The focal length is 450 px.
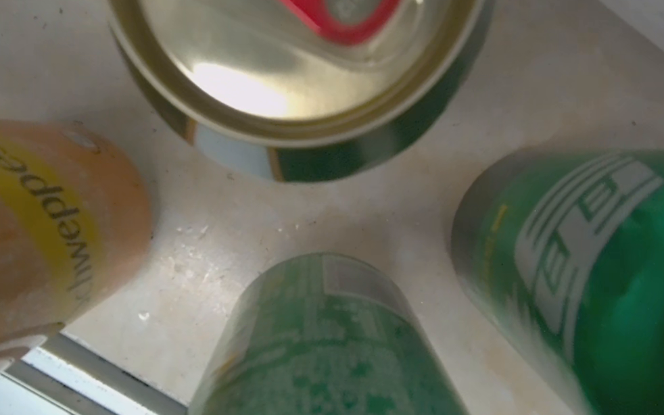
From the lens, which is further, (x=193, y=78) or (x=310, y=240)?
(x=310, y=240)

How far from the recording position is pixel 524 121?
6.79 inches

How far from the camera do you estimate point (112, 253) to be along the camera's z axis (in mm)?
143

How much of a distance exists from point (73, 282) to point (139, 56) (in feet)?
0.270

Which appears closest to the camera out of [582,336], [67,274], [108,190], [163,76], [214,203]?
[163,76]

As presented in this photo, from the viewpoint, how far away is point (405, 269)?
18.3 cm

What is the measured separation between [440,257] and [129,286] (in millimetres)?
126

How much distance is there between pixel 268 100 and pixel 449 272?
0.446 feet

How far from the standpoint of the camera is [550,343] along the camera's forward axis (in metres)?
0.098

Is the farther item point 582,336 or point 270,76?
point 582,336

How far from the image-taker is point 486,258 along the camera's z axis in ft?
0.447

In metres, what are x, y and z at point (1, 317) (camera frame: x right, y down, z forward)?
(-0.070, 0.021, 0.096)

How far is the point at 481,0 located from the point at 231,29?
3.5 cm

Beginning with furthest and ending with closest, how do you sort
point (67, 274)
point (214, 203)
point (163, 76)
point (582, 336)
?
point (214, 203) > point (67, 274) > point (582, 336) > point (163, 76)

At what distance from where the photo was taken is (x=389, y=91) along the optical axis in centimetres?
6.4

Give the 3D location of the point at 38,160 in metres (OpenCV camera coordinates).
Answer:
(-0.080, -0.012, 0.124)

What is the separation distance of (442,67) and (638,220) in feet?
0.169

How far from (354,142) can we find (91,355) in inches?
6.87

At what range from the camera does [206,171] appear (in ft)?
0.583

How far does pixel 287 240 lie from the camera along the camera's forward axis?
0.182 meters

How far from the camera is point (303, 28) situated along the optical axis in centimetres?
6.3

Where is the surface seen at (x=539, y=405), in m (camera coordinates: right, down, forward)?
(0.087, 0.077, 0.191)
